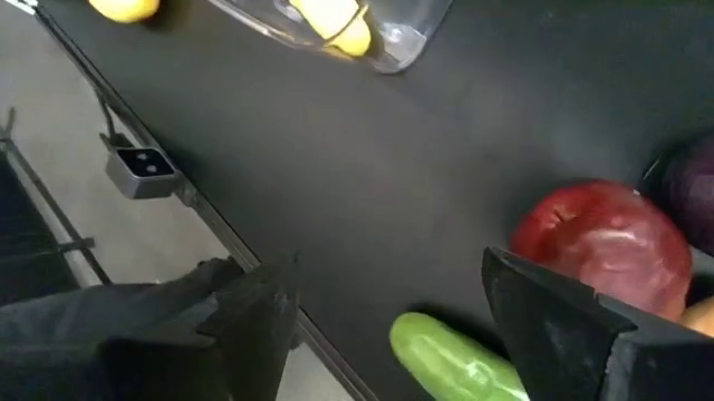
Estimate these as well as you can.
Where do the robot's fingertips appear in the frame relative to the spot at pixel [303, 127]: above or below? below
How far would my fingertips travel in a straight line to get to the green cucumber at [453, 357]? around 0.161 m
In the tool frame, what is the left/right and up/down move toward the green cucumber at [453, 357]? 0.047 m to the right, 0.123 m down
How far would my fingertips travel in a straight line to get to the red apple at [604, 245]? around 0.120 m
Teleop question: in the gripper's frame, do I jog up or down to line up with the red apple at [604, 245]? down
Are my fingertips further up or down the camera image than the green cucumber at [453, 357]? up
